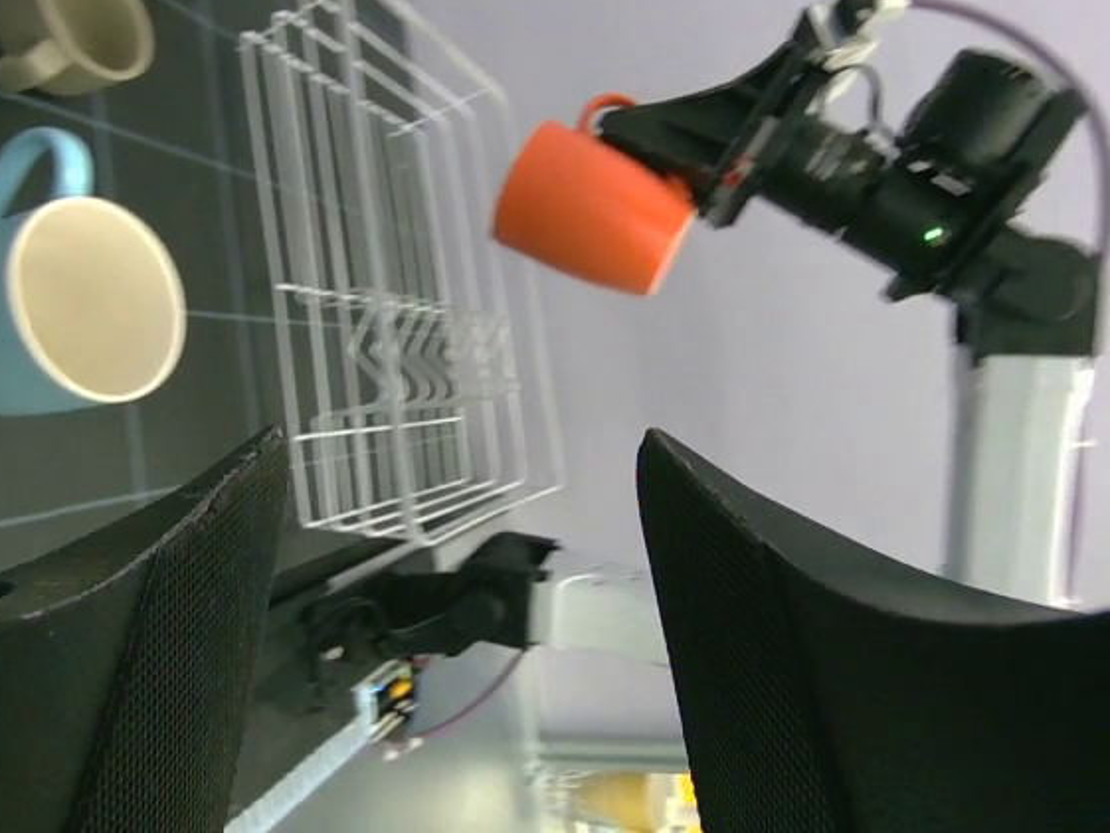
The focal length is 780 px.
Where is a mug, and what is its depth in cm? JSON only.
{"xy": [48, 309], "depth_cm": 35.9}
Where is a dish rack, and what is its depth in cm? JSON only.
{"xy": [418, 406], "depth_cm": 74.4}
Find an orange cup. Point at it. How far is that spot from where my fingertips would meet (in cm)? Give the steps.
Where the fingertips would meet: at (461, 458), depth ≈ 14.9 cm
Orange cup: at (584, 208), depth ≈ 42.5 cm
Forward = object depth - fingertip depth = 42.5 - 14.9 = 27.6 cm
Right of the fingertips ≈ 6.1 cm
Down from the fingertips ≈ -10.2 cm
Distance = √(forward² + right² + down²) = √(27.6² + 6.1² + (-10.2)²) = 30.1 cm
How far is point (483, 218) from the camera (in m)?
0.90
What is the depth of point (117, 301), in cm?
34.5
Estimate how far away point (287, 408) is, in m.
0.57
